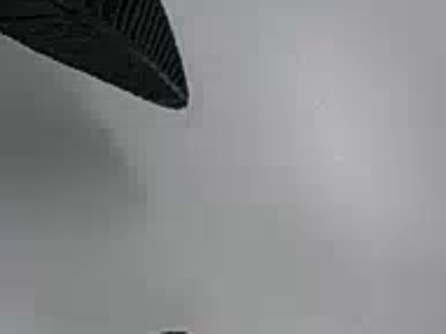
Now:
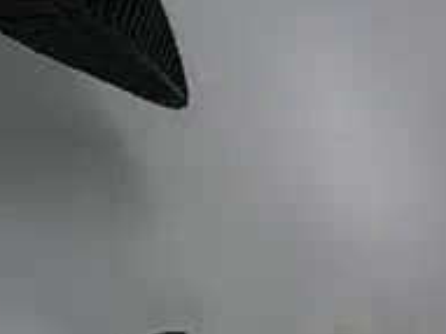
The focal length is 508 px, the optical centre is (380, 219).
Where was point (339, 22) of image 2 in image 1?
out of view
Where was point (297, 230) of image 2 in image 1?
[277, 203]
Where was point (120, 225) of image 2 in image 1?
[83, 196]
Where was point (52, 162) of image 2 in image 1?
[3, 126]
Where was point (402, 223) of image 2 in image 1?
[388, 197]
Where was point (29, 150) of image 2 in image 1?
out of view
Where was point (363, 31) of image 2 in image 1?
out of view
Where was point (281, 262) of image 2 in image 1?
[261, 237]
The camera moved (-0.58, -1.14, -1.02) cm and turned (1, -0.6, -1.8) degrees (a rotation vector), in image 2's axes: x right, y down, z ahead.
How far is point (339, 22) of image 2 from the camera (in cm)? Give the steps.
Same point in image 1: out of view, so can't triangulate
Depth by eye ≈ 24.9 cm
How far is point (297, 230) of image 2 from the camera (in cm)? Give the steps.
Same point in image 1: (277, 203)
Lens distortion: small
With the camera's turn undone = (277, 203) rotated by (-1, 0.6, 1.8) degrees = (283, 209)
Disparity in y = 209 − 230 = -21 px
Pixels from centre = 209 − 219 = -10 px
Depth = (focal length × move down − pixels from centre × move ahead) / disparity = (508 × (-1.14) − (-10) × (-1.02)) / (-21) = (-579.12 − 10.2) / (-21) = -589.32 / (-21) = 28.1 cm
